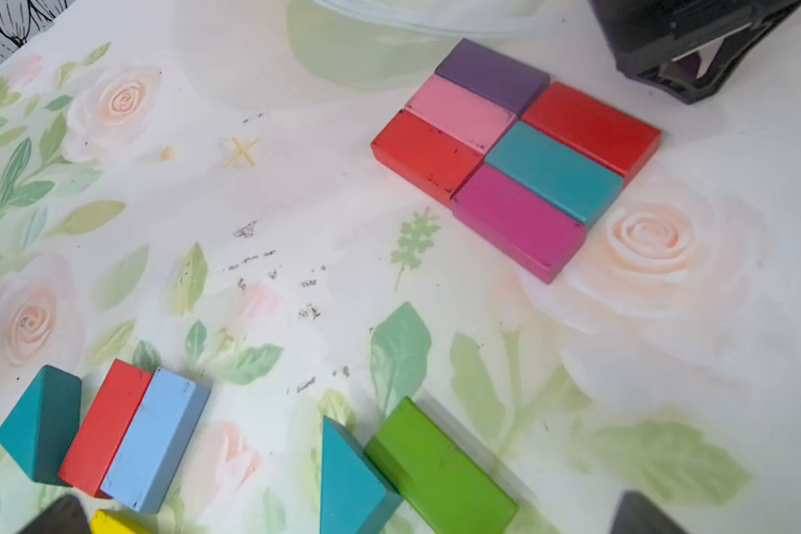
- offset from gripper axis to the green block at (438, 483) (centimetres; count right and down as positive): [4, 10]
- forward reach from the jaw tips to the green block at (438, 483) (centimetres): 8
